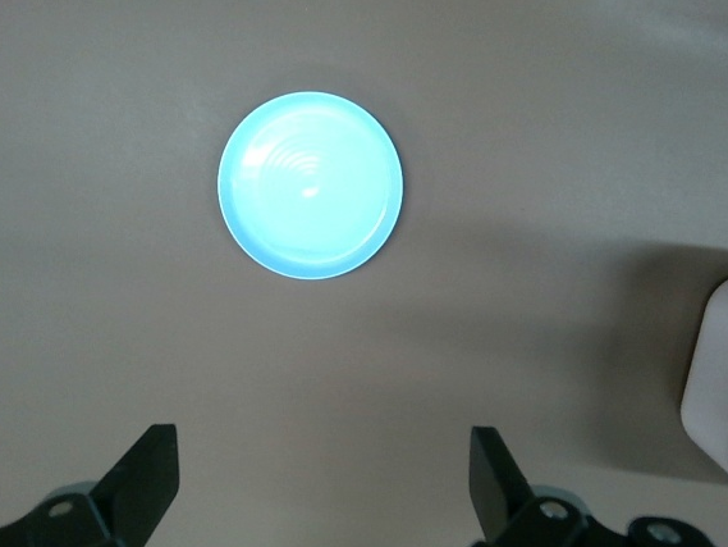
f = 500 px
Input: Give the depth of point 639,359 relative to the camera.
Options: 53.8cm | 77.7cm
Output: 53.8cm
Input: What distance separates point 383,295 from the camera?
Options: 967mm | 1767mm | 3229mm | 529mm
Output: 529mm
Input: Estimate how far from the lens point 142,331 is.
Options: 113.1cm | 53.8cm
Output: 53.8cm
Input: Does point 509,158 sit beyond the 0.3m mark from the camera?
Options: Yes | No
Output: Yes
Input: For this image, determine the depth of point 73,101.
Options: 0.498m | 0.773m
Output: 0.498m
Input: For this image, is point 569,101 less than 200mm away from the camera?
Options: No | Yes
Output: No
